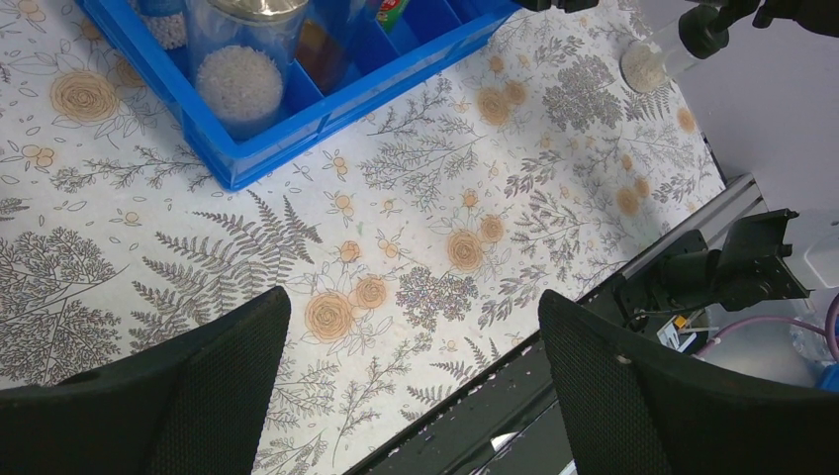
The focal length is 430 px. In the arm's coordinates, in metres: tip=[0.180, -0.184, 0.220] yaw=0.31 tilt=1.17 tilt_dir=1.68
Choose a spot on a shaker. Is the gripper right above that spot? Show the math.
Shaker: pixel (242, 32)
Going straight down, the gripper lands at: (302, 327)
Gap right in the image ≈ -0.067 m
Gap up in the image ≈ 0.136 m
Image right, in the arm's axes = (cos(yaw), sin(yaw)) = (cos(0.31), sin(0.31)) = (0.952, 0.305)
Image up, in the arm's axes = (-sin(yaw), cos(yaw)) = (-0.305, 0.952)
Move = gap right × image right + gap up × image up = -0.067 × (0.952, 0.305) + 0.136 × (-0.305, 0.952) = (-0.105, 0.109) m
New position = tip + move = (0.180, -0.184) + (-0.105, 0.109) = (0.075, -0.075) m
Distance to move = √((-0.105)² + 0.109²) = 0.151 m
Lined up (within 0.02 m)? 0.151 ≥ 0.02, so no
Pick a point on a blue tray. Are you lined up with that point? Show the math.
Blue tray: pixel (412, 56)
Going straight down, the gripper lands at: (302, 327)
Gap right in the image ≈ 0.050 m
Gap up in the image ≈ 0.200 m
Image right, in the arm's axes = (cos(yaw), sin(yaw)) = (cos(0.31), sin(0.31)) = (0.952, 0.305)
Image up, in the arm's axes = (-sin(yaw), cos(yaw)) = (-0.305, 0.952)
Move = gap right × image right + gap up × image up = 0.050 × (0.952, 0.305) + 0.200 × (-0.305, 0.952) = (-0.013, 0.206) m
New position = tip + move = (0.180, -0.184) + (-0.013, 0.206) = (0.167, 0.022) m
Distance to move = √((-0.013)² + 0.206²) = 0.206 m
Lined up (within 0.02 m)? 0.206 ≥ 0.02, so no
